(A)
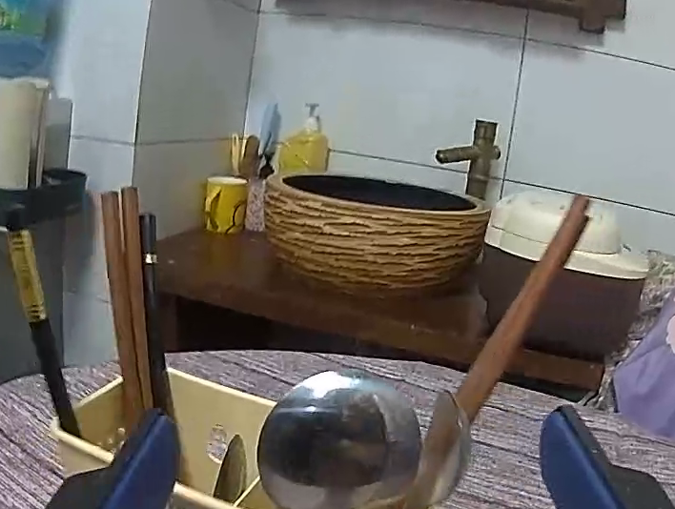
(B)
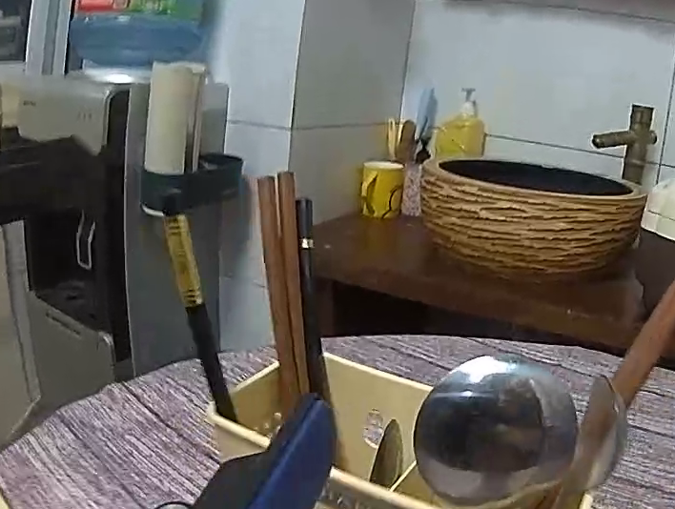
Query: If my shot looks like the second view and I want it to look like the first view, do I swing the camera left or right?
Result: right
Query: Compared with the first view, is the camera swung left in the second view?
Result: yes
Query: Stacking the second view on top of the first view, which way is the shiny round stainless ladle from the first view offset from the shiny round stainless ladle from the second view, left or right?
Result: left
